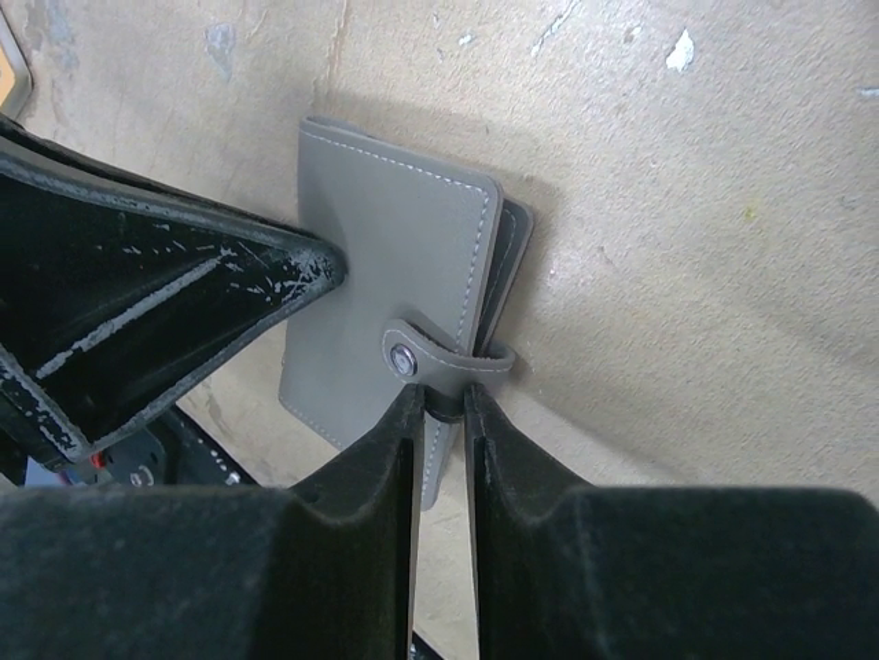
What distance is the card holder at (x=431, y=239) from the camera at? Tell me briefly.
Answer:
The card holder at (x=431, y=239) sits about 14.0 centimeters away.
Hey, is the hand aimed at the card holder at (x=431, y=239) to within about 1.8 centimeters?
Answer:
No
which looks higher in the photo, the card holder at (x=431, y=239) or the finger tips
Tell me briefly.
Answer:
The card holder at (x=431, y=239) is higher in the photo.
